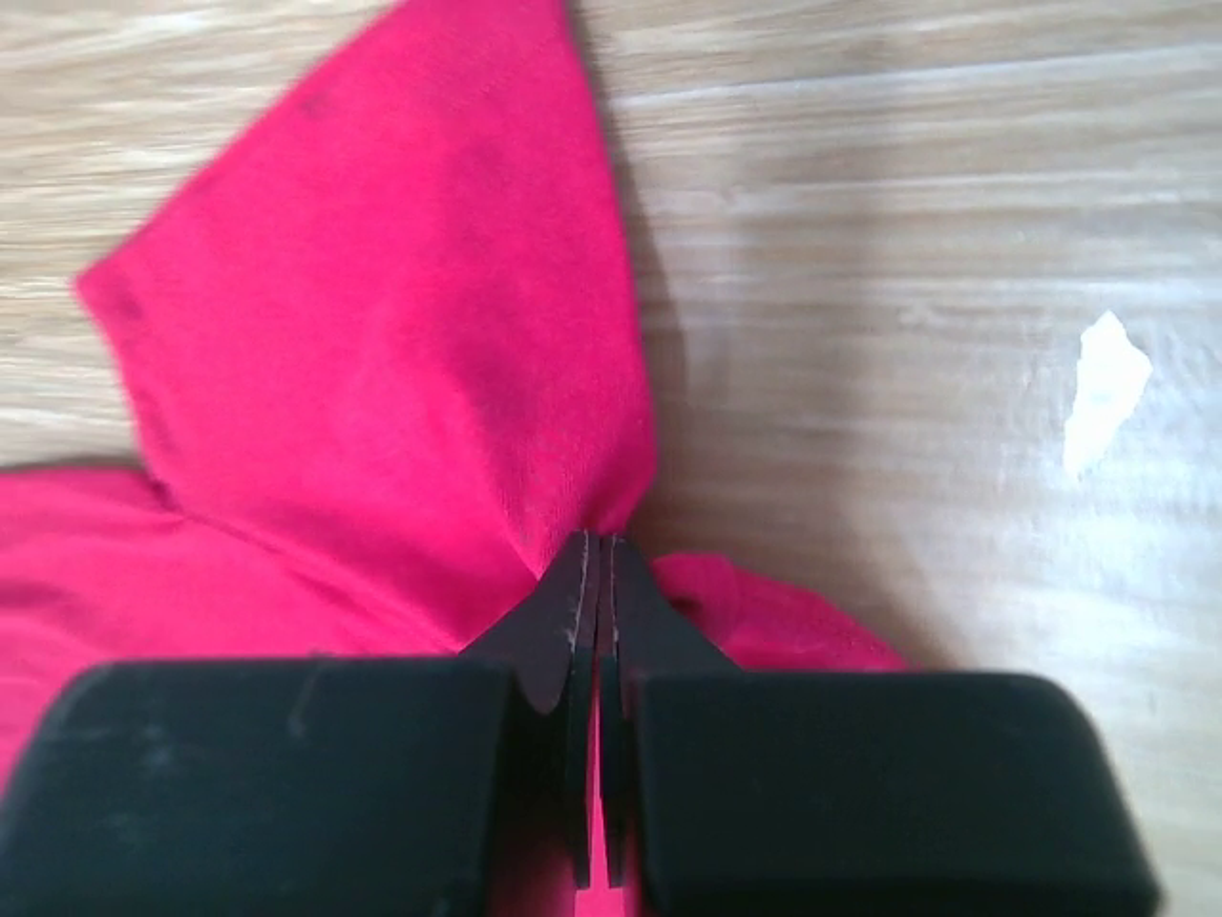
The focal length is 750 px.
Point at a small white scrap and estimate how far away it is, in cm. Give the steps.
Location: (1114, 371)
Edges: (1096, 461), (1122, 324)
Apparent size = √((1122 − 1096)² + (461 − 324)²) = 139 px
True size ≈ 2.5 cm
Distance from the camera = focal length × true size / apparent size = 750 × 2.5 / 139 = 13.5 cm
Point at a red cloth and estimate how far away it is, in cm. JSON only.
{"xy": [371, 325], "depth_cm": 18.5}
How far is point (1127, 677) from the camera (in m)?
0.148
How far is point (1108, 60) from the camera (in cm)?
11.6
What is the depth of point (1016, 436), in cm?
14.0
